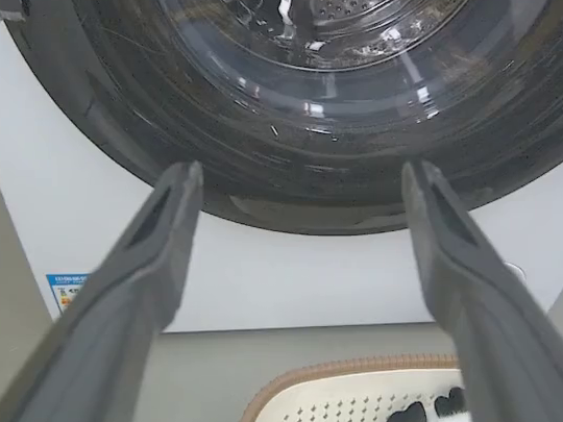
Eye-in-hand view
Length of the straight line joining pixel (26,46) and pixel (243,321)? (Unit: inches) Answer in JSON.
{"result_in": 15.5}
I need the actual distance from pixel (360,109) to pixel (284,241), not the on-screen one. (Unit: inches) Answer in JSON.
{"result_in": 6.4}
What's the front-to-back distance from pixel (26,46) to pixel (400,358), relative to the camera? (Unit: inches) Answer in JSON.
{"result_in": 5.3}
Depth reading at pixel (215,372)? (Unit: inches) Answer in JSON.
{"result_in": 25.0}
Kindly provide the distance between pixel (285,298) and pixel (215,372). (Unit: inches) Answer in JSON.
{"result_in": 4.9}
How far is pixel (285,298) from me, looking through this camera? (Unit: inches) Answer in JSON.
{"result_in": 23.7}
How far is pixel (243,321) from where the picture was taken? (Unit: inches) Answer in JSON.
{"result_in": 24.7}
